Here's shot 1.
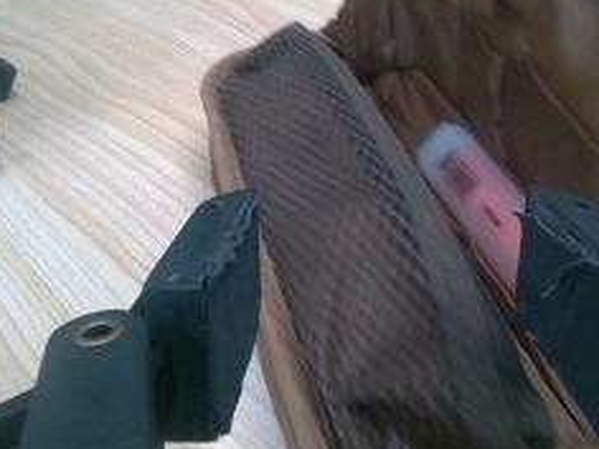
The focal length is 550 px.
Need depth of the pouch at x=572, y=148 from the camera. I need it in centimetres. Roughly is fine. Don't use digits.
sixteen centimetres
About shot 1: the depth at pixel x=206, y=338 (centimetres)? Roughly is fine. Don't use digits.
seven centimetres
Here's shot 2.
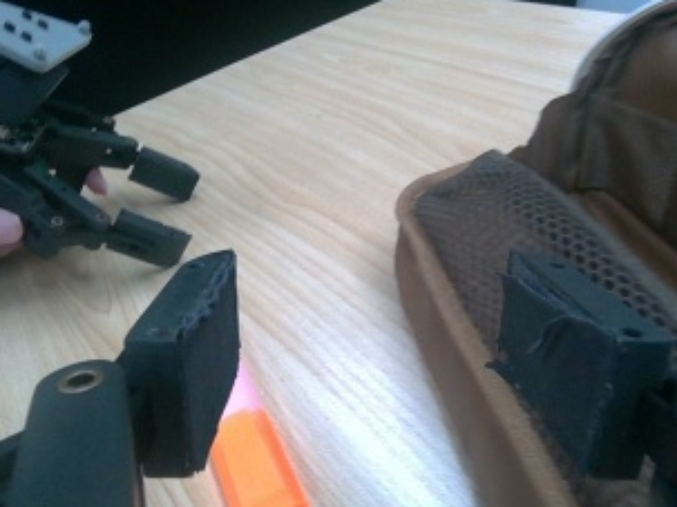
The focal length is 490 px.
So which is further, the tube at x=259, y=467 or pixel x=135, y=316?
pixel x=135, y=316
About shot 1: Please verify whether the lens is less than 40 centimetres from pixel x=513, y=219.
yes
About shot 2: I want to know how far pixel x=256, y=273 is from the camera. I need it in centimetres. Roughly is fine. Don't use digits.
twenty-six centimetres
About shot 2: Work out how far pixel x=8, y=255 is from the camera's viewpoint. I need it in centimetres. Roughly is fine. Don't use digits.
thirty-one centimetres
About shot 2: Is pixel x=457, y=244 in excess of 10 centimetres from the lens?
yes
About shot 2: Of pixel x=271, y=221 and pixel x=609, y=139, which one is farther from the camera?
pixel x=271, y=221
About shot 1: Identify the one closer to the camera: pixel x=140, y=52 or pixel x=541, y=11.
pixel x=541, y=11
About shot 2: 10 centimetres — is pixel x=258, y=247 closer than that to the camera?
no
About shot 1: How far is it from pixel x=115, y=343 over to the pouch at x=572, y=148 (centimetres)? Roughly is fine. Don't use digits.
fourteen centimetres
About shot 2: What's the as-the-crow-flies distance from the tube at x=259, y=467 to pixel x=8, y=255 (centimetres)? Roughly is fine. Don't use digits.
twenty-five centimetres
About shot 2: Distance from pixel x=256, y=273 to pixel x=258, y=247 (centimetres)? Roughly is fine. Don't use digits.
two centimetres
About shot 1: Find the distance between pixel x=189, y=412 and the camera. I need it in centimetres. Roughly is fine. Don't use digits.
eight centimetres
